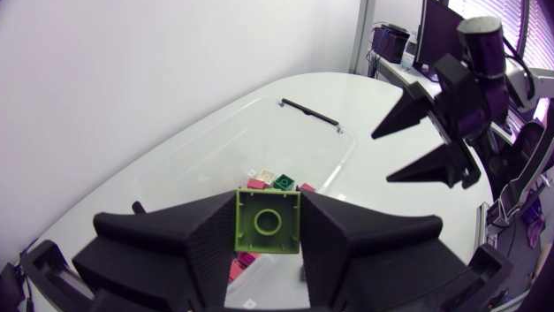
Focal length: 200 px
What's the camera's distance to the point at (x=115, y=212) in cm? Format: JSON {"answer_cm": 34.3}
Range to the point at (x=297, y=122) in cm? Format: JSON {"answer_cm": 33.3}
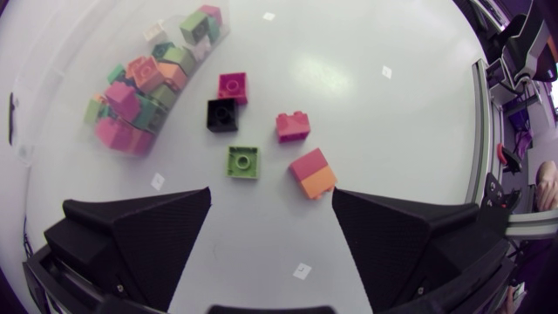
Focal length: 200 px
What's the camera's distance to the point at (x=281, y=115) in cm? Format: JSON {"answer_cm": 19.5}
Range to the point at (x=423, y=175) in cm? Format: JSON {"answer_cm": 20.4}
